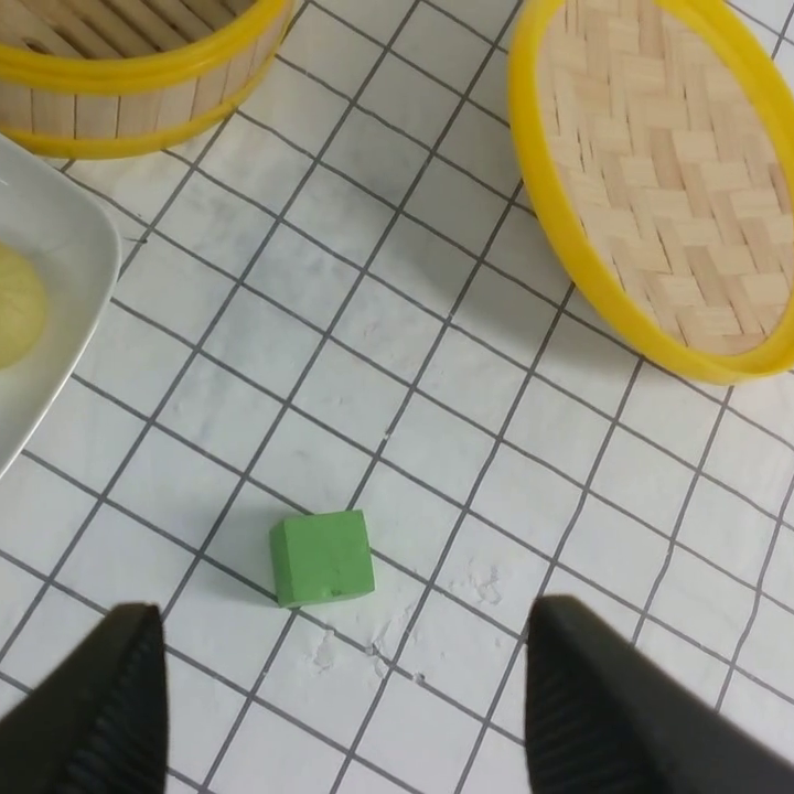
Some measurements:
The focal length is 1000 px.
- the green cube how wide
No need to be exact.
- Around 4 centimeters across.
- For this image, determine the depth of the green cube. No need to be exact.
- About 40 centimeters.
